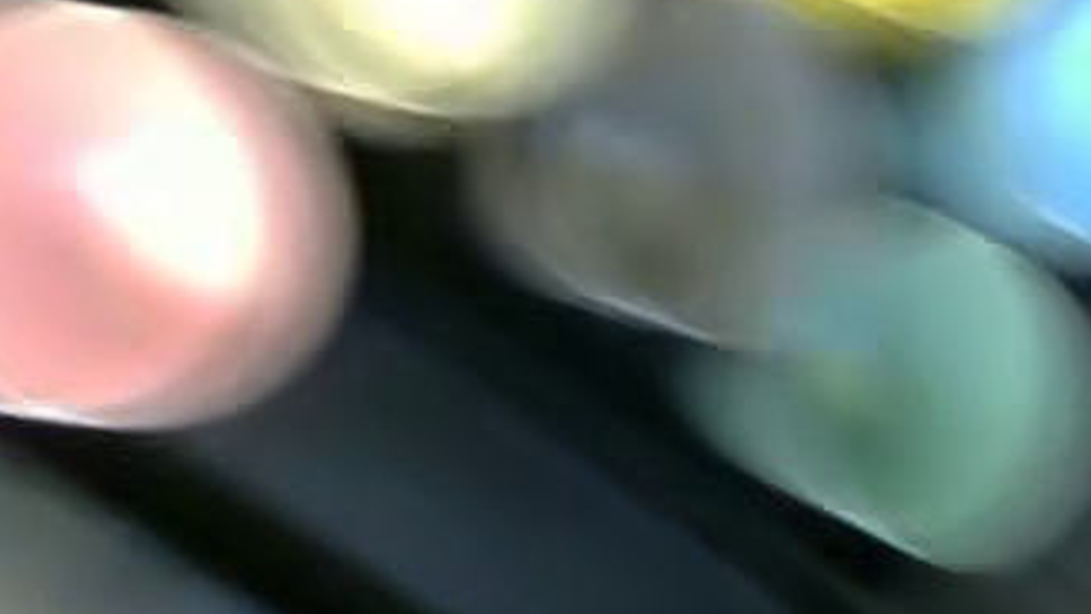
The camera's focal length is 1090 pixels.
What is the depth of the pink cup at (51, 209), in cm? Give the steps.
True size ≈ 7.5 cm
Endpoints: (16, 416), (87, 5)
Apparent size = √((87 - 16)² + (416 - 5)²) = 417 px
Depth = focal length · true size / apparent size = 1090 · 7.5 / 417 = 19.6 cm
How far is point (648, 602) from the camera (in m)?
0.315
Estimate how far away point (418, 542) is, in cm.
29.1
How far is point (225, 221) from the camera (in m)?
0.204
